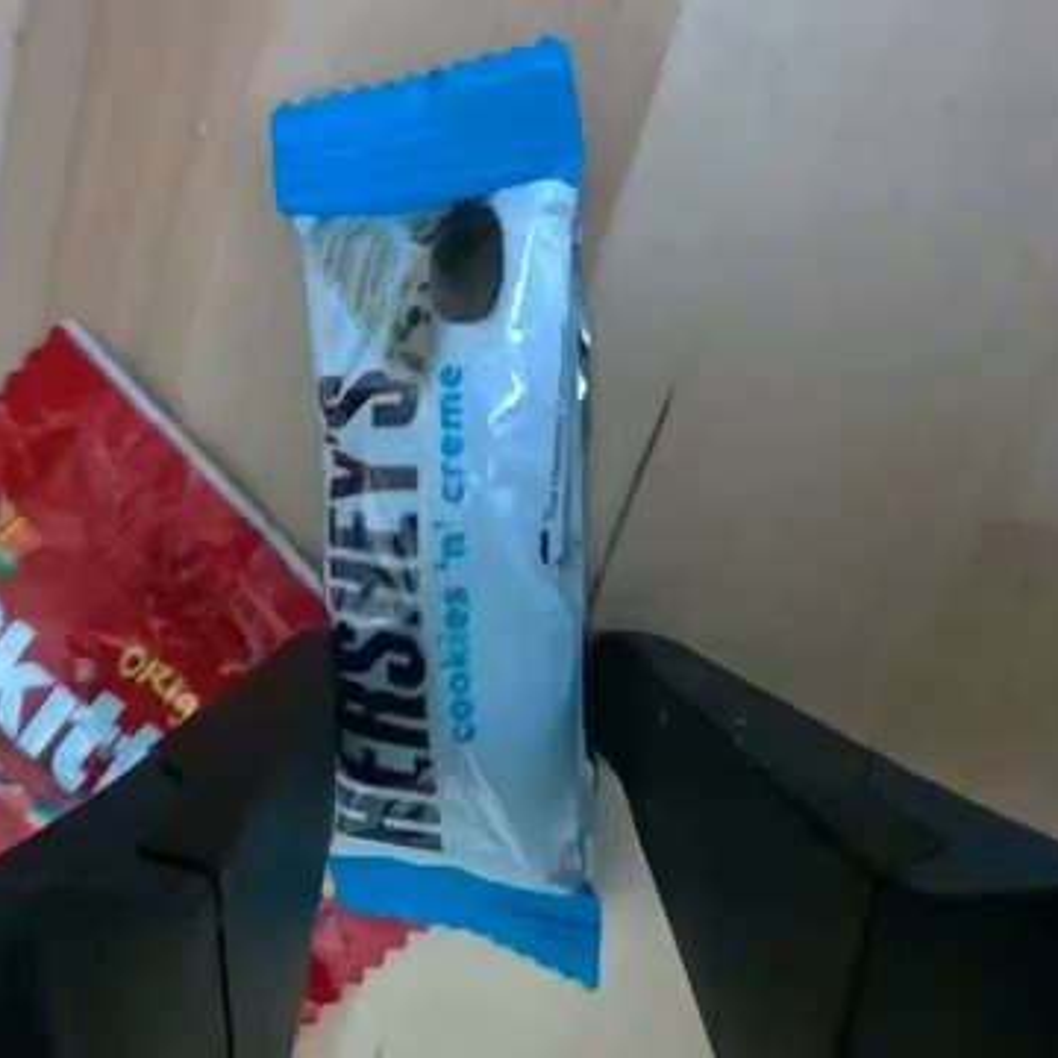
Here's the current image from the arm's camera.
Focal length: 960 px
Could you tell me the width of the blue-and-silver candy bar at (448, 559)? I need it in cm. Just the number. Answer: 2.6
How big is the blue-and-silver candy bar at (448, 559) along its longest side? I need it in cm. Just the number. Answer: 8.9
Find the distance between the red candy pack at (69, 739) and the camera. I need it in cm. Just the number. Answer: 11.5
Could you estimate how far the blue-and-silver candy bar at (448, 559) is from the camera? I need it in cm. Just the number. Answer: 9.5
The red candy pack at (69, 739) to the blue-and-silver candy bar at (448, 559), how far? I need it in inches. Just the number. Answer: 2.1
